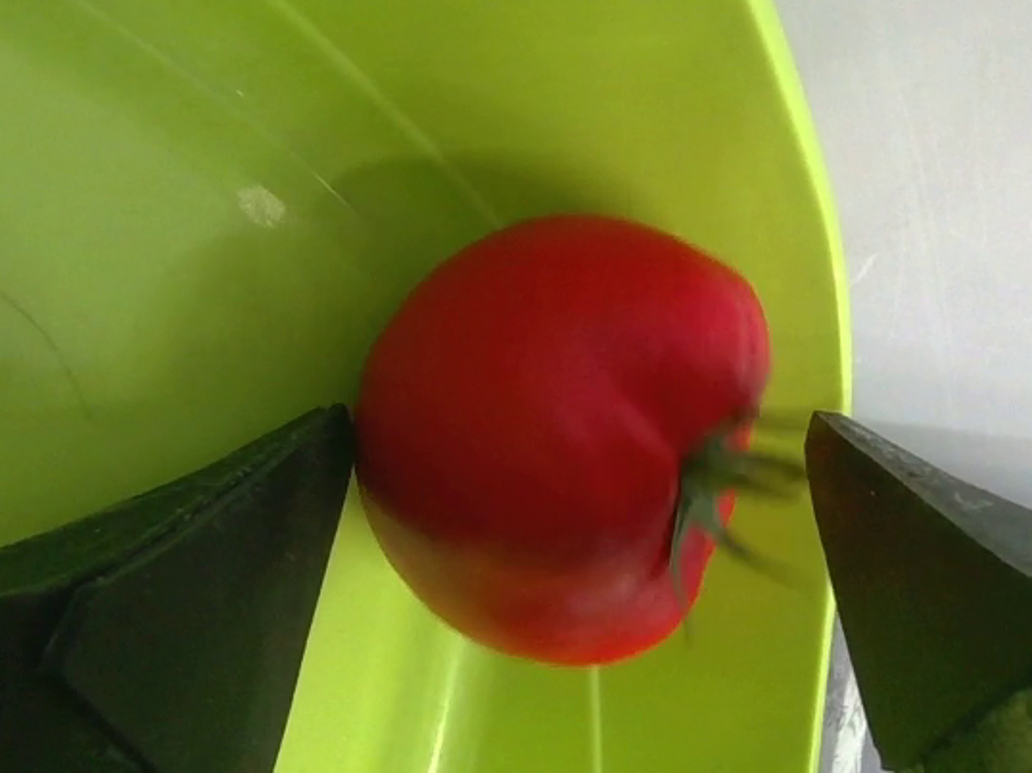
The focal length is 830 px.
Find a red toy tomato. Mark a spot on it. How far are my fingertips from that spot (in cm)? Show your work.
Where the fingertips would meet: at (573, 425), depth: about 14.9 cm
Red toy tomato: at (566, 374), depth: about 12.7 cm
Forward = object depth - fingertip depth = 12.7 - 14.9 = -2.2 cm
Right of the fingertips: about -0.1 cm
Down from the fingertips: about -1.1 cm
Distance = sqrt(forward^2 + right^2 + down^2) = sqrt((-2.2)^2 + (-0.1)^2 + (-1.1)^2) = 2.5 cm
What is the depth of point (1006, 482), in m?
0.36
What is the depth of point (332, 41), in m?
0.12
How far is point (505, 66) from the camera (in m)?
0.13
